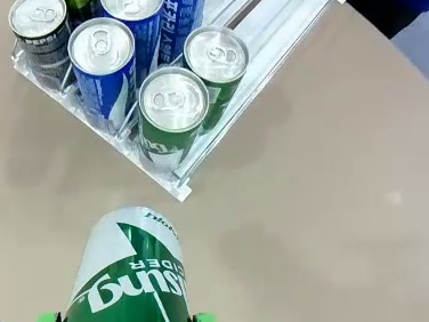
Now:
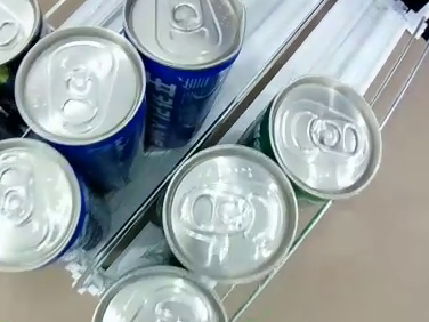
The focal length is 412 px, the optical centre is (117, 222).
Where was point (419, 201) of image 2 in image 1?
[347, 104]
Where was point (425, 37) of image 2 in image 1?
[347, 1]
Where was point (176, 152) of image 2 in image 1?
hidden
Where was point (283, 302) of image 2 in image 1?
[254, 163]
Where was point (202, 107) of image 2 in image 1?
[191, 24]
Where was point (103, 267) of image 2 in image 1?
[131, 138]
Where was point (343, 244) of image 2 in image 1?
[293, 128]
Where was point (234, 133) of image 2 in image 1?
hidden
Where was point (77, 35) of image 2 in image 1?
out of view
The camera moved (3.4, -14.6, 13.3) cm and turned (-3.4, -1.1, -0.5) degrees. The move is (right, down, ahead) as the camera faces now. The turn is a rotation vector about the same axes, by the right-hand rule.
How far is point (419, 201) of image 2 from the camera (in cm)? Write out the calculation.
In image 1: (347, 104)
Lens distortion: too large to triangulate
Depth by eye ~ 27.8 cm
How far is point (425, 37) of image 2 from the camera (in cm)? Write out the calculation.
In image 1: (347, 1)
Lens distortion: too large to triangulate
Depth by eye ~ 28.2 cm
